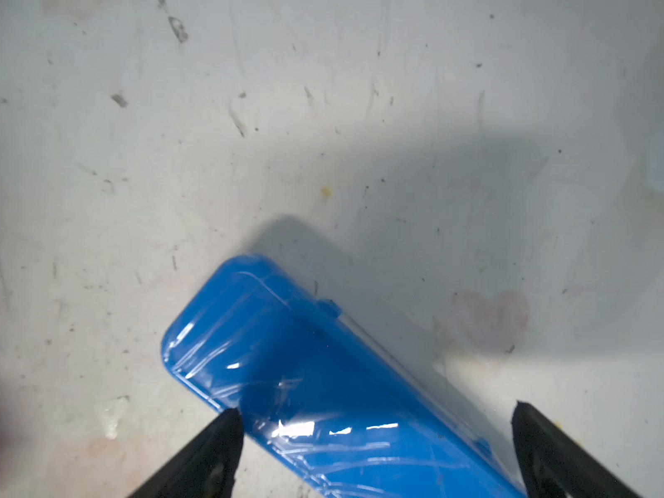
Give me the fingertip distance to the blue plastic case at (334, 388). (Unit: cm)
1.6cm
